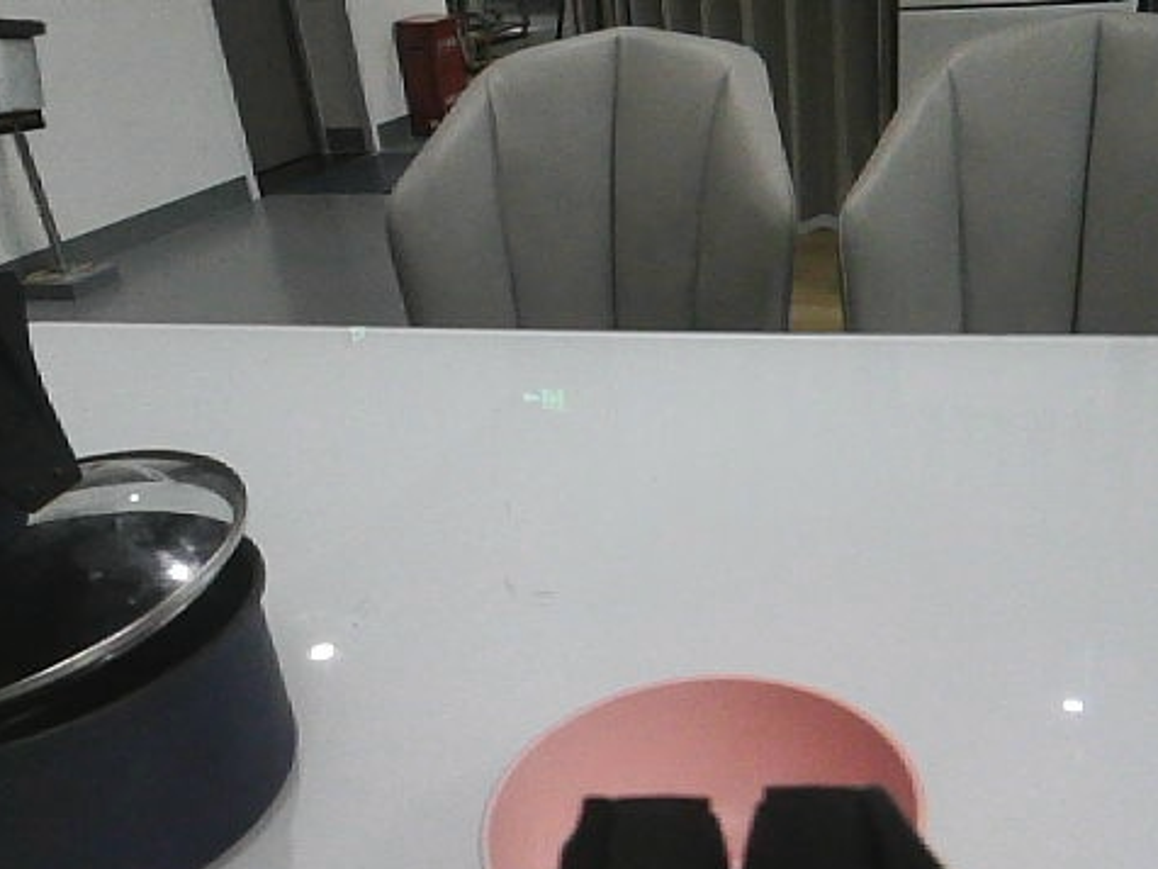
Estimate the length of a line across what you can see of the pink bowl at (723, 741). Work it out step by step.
Real span: about 13.7 cm
Edge pixels: (481, 830), (889, 736)
Apparent span = sqrt((889 - 481)^2 + (830 - 736)^2) = 419 px
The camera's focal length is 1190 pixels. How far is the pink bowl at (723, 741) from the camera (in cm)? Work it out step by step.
Depth = focal length * real span / apparent span = 1190 * 13.7 / 419 = 38.9 cm
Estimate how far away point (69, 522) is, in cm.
45.5
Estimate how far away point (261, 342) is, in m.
1.00
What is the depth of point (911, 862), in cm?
10.1
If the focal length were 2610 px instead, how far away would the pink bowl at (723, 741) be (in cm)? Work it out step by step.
Depth = focal length * real span / apparent span = 2610 * 13.7 / 419 = 85.3 cm
